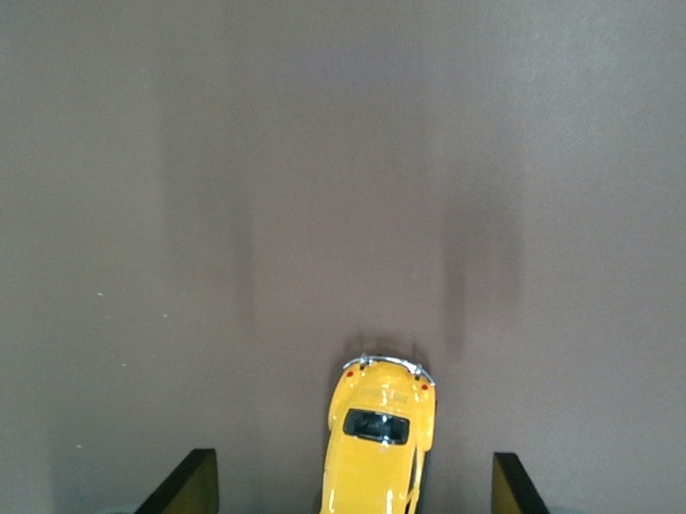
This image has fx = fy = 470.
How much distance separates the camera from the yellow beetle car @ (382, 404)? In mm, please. 183 mm
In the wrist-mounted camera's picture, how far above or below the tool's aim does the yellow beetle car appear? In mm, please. Up: 14 mm
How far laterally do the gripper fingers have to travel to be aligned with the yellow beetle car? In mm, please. Right: 8 mm
